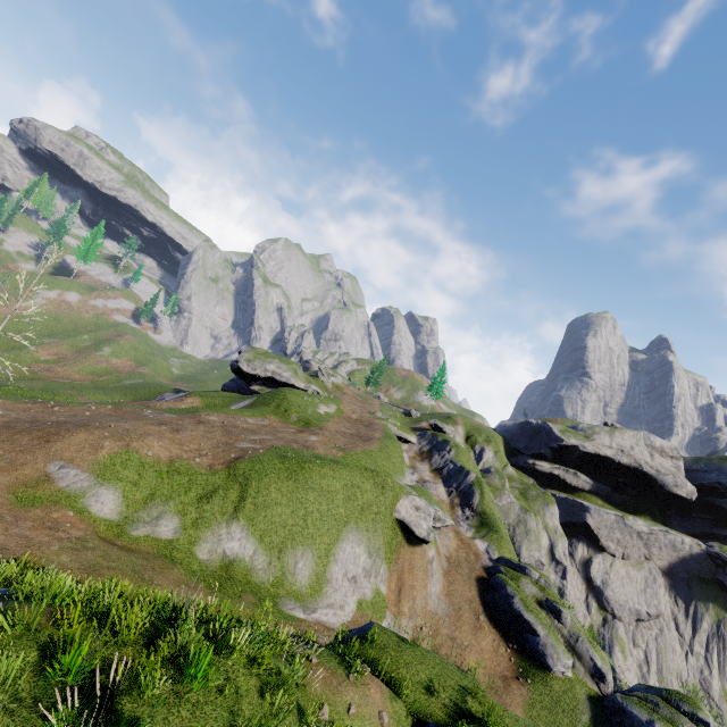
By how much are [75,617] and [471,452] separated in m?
55.2

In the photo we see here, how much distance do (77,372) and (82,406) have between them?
160ft

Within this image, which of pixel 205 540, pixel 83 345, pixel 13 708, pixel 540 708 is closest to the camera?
pixel 13 708

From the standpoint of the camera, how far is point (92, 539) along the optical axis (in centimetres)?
1524

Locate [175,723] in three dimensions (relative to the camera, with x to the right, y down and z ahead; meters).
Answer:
(-3.38, 6.47, 6.54)

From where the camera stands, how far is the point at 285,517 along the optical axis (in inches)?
830

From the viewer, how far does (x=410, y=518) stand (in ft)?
81.6

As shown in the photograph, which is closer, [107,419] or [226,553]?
[226,553]

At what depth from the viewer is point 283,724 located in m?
7.89

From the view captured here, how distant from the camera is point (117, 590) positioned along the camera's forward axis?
870cm

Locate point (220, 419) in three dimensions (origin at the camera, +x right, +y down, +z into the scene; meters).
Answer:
(-11.80, 4.65, 30.08)

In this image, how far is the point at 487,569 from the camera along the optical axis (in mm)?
28719

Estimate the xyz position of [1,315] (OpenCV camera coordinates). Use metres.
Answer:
(-67.74, -9.04, 68.06)

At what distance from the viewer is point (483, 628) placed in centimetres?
2381

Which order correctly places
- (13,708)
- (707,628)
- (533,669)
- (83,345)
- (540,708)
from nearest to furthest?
(13,708)
(540,708)
(533,669)
(707,628)
(83,345)

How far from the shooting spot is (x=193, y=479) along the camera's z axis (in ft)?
68.2

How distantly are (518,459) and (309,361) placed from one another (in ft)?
144

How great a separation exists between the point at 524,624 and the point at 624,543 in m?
37.7

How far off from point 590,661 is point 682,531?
165 feet

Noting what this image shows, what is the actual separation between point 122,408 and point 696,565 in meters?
70.9

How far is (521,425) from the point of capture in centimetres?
6394

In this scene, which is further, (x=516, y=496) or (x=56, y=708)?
(x=516, y=496)

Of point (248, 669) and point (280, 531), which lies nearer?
point (248, 669)
